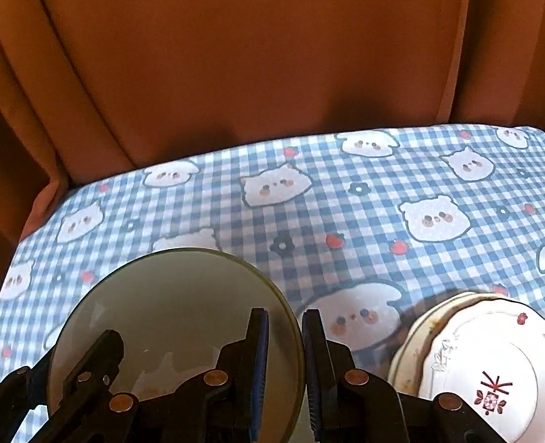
What's the distance from my viewpoint to the spot at [136, 240]? Tell me briefly.
The spot at [136, 240] has a depth from the camera of 405 millimetres.
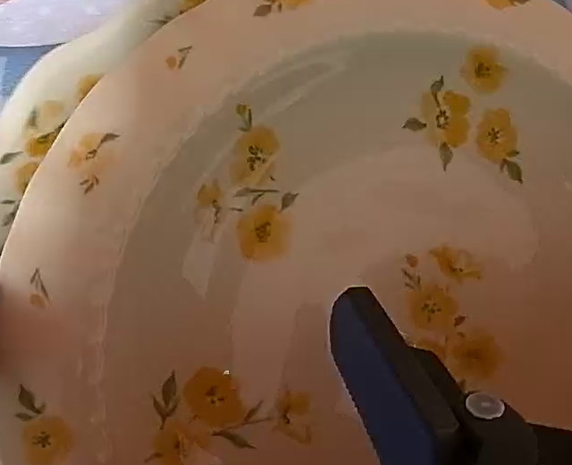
What's the distance from my viewpoint to the spot at [380, 160]? Tell me briefly.
The spot at [380, 160] has a depth from the camera of 146 millimetres.
